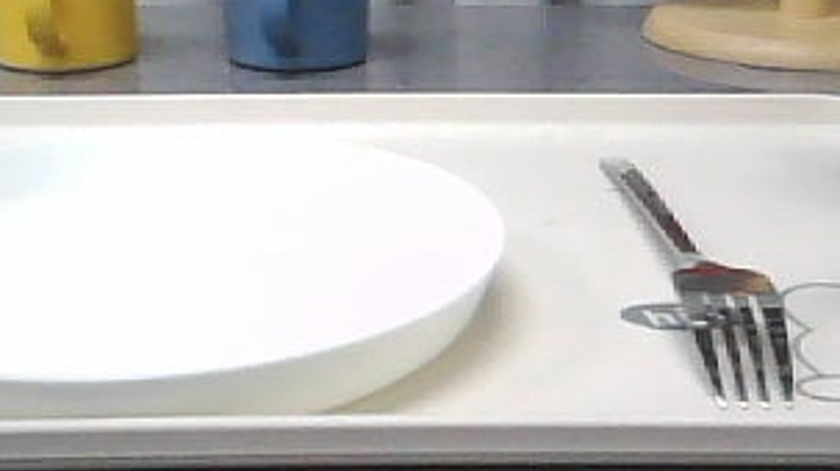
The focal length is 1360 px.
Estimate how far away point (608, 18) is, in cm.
78.9
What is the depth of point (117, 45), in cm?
61.7
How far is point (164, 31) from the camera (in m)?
0.78
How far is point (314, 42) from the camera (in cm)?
61.0
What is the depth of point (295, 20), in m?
0.60
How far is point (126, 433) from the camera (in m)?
0.27
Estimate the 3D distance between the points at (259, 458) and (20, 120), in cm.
28.2
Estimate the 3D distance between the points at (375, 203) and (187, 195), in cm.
6.2
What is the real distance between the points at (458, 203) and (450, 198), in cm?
0.4
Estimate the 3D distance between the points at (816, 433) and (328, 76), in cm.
39.5
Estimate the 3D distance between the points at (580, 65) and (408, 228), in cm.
46.8
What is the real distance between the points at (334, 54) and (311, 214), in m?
0.22
